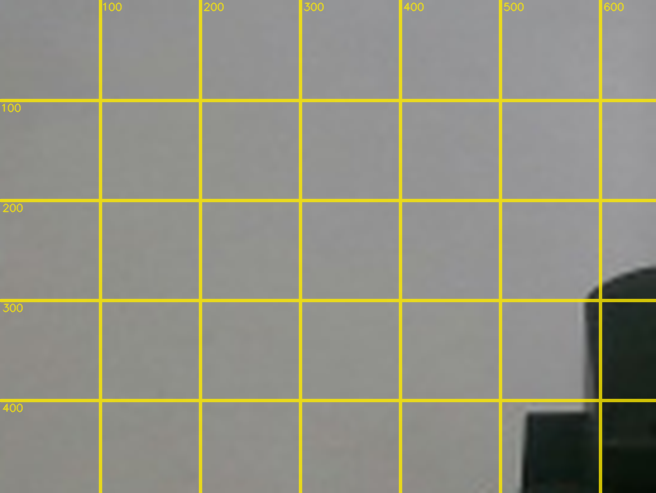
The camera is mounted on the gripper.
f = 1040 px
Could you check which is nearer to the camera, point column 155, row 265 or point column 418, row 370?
Looks like point column 418, row 370.
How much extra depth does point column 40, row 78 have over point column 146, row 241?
Point column 40, row 78 is farther by 7.8 cm.
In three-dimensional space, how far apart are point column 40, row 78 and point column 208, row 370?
They're about 16.4 cm apart.
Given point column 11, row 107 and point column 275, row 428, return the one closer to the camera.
Point column 275, row 428.
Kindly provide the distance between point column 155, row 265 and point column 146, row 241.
Roughly 1.2 cm.
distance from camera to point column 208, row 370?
26.7 cm.
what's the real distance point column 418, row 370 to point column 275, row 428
3.6 cm or so.
